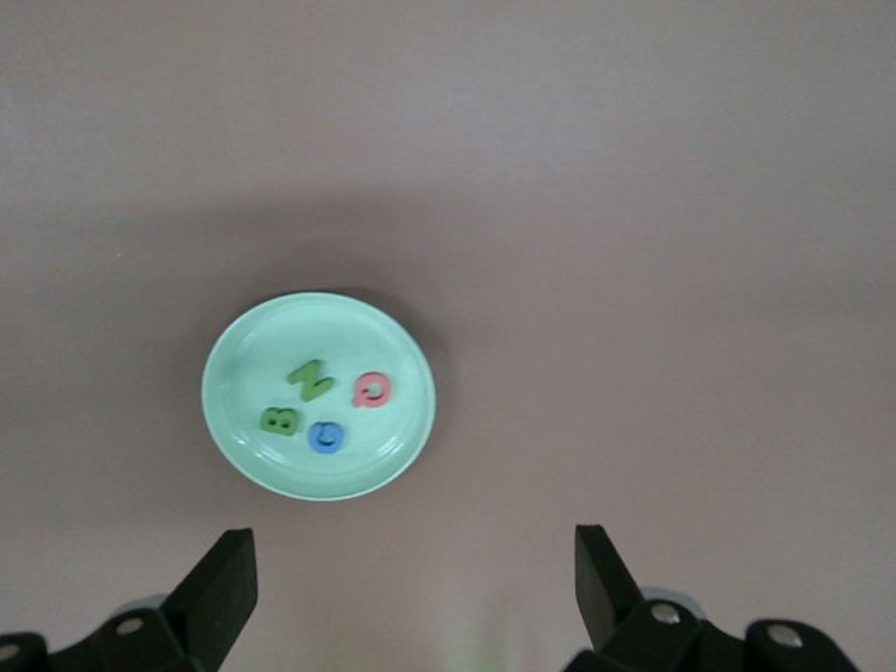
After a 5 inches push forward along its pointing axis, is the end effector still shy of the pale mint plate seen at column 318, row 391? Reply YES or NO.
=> YES
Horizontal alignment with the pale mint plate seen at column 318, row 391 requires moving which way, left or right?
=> My answer: left.
